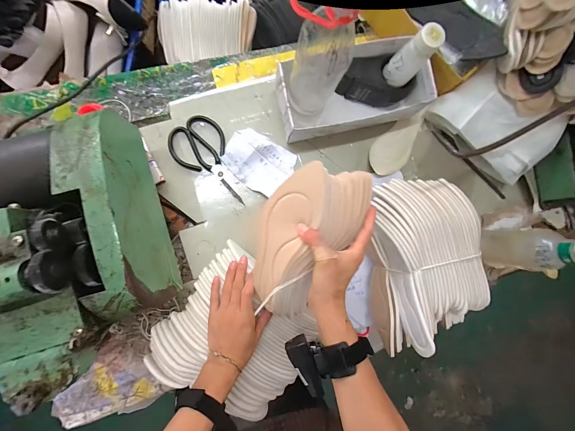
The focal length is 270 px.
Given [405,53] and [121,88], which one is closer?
[405,53]

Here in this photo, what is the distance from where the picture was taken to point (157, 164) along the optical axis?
52.3 centimetres

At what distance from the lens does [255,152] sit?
1.767ft

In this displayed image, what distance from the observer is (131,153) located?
1.263 ft

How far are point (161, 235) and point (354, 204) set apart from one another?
0.937ft

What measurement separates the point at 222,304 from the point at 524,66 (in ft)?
2.232

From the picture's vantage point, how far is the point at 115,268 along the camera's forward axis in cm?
28.3

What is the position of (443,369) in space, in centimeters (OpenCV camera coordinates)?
(73.4, 72.2, 128.0)

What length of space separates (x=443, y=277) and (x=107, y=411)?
630 mm

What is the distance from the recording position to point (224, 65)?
55.0 cm

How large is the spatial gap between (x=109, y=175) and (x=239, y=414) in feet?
1.396

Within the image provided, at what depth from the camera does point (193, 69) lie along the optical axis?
542 millimetres

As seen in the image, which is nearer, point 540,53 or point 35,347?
point 35,347

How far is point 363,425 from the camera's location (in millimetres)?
292

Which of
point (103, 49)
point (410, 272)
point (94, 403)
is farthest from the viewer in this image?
point (103, 49)

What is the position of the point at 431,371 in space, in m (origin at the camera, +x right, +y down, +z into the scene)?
(0.683, 0.741, 1.292)

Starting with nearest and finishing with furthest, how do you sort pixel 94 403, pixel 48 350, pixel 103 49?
1. pixel 48 350
2. pixel 94 403
3. pixel 103 49

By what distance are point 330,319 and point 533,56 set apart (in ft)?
1.891

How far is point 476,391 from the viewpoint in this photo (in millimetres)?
1290

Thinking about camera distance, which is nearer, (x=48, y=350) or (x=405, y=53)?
(x=48, y=350)

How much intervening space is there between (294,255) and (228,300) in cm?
14.4

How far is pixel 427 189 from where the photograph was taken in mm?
486

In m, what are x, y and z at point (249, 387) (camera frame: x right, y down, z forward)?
(-0.066, 0.296, 0.469)
